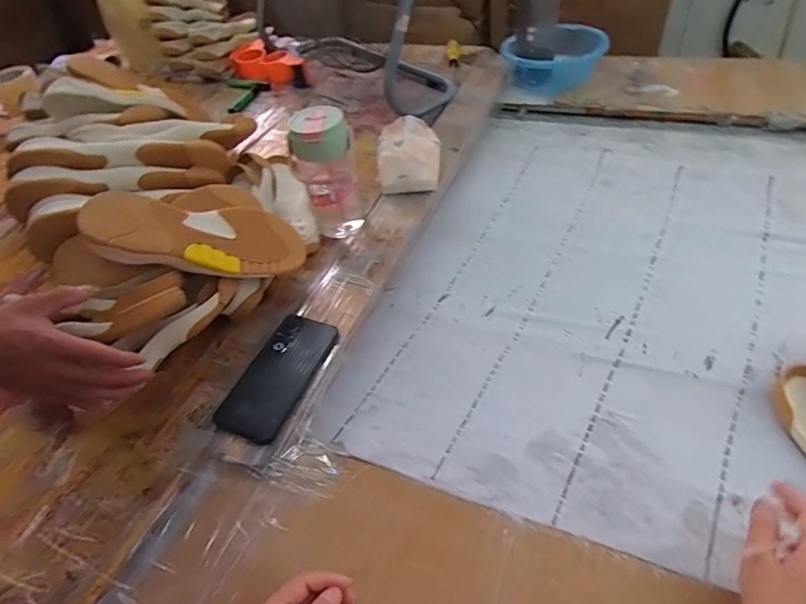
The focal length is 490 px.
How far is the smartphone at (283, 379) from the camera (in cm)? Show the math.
Opposite edges: (313, 320), (238, 435)
Actual span parallel to the image plane: about 16.6 cm
Span in the image = sqrt((313 - 238)^2 + (435 - 320)^2) = 137 px
Depth = focal length * actual span / span in the image = 490 * 16.6 / 137 = 59.4 cm
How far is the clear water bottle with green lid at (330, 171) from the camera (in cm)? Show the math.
Opposite edges: (314, 106), (336, 238)
Actual span parallel to the image plane: about 20.5 cm
Span in the image = sqrt((336 - 314)^2 + (238 - 106)^2) = 134 px
Depth = focal length * actual span / span in the image = 490 * 20.5 / 134 = 75.0 cm
